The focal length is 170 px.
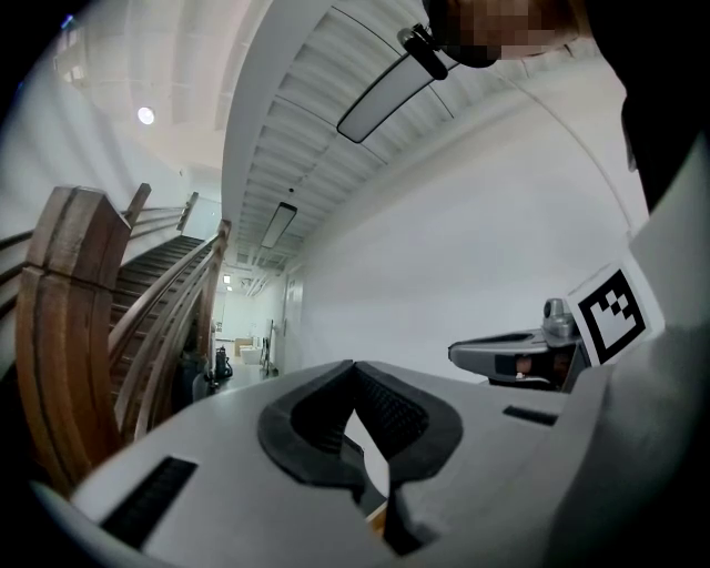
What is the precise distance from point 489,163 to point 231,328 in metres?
5.735

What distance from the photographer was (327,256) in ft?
7.359

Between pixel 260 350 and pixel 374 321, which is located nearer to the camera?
pixel 374 321

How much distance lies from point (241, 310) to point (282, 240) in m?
2.639

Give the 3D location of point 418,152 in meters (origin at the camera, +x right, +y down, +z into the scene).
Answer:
(0.573, -1.118, 1.173)

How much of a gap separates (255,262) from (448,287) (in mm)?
4706

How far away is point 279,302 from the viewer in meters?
4.085

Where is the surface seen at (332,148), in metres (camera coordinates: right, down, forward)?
(-0.195, -1.285, 1.344)

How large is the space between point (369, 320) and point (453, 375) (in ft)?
2.444

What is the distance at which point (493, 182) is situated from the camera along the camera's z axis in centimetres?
68.7

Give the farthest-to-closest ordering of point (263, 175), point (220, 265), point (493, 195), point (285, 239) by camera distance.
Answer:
point (285, 239) > point (220, 265) > point (263, 175) > point (493, 195)

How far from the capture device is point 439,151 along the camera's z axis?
0.997 m

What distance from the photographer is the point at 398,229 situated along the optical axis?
125.3cm

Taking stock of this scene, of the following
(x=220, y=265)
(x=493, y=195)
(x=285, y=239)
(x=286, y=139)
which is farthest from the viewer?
(x=285, y=239)

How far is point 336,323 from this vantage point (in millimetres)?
1752

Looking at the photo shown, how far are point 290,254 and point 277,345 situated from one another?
2.206 metres

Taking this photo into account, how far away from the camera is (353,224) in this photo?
1.835 meters

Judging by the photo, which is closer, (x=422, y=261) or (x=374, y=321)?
(x=422, y=261)

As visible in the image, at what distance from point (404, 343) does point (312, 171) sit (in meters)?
1.918

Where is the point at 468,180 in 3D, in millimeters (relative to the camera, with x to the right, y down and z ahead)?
(719, -628, 813)

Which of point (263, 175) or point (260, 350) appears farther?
point (260, 350)

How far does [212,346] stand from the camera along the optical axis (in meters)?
2.196

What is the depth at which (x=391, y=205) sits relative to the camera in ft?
4.488
